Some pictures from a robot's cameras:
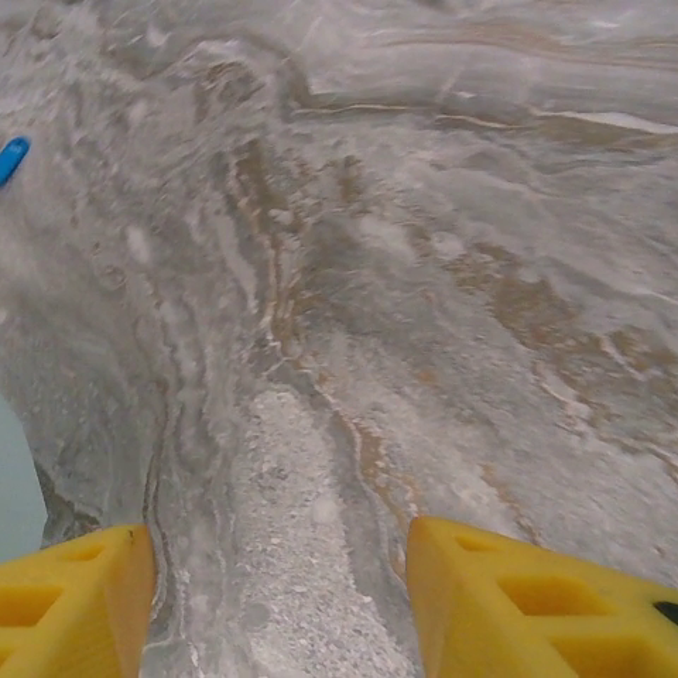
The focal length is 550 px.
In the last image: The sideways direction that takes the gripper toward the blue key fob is left.
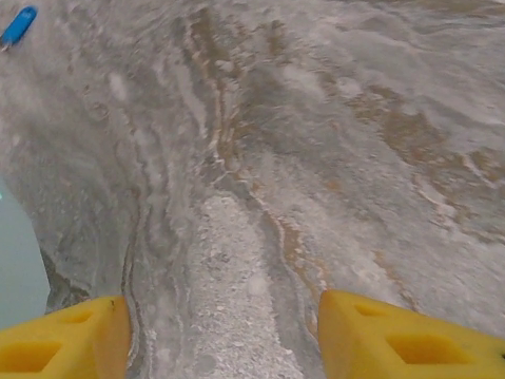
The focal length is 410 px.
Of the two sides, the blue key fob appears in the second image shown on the left.
